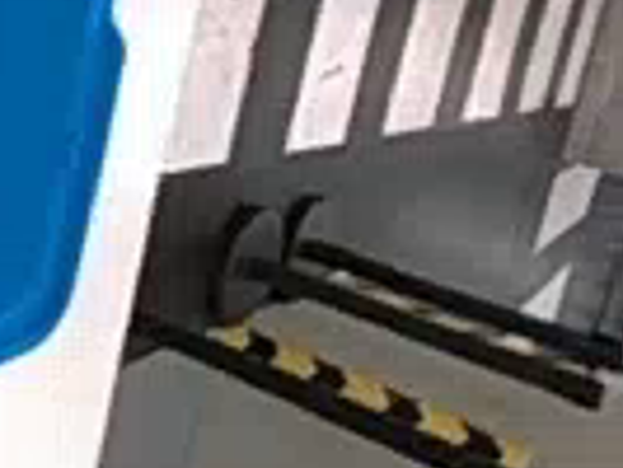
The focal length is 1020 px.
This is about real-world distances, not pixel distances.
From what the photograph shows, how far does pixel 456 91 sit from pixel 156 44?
3581mm

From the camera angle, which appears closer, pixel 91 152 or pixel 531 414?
pixel 91 152

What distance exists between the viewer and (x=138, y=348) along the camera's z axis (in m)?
2.289

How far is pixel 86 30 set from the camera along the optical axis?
0.345 metres

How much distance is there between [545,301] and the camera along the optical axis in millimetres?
7991

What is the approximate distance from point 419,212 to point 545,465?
5.736 ft

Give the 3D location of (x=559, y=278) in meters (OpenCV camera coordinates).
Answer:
(1.822, 0.314, 8.251)

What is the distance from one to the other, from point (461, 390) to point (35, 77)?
2423mm

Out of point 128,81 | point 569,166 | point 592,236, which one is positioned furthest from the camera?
point 592,236

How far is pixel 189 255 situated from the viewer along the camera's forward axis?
2.406 meters

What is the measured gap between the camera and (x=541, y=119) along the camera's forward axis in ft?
18.404

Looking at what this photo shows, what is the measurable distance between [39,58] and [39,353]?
21.2 centimetres

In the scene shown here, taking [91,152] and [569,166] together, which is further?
[569,166]

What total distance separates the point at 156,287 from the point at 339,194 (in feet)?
3.374

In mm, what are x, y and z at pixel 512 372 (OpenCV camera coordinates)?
(431, 302, 2424)

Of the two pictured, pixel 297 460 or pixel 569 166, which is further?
pixel 569 166

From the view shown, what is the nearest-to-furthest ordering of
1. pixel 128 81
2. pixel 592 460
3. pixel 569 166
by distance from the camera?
pixel 128 81, pixel 592 460, pixel 569 166

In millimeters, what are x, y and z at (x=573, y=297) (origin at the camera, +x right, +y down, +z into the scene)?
(2163, 512, 9301)

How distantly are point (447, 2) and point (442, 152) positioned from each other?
747 millimetres

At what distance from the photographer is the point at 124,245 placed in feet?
1.838

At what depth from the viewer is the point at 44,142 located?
0.356 m

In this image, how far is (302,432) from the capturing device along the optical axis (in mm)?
2616

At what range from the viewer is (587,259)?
9.306 metres
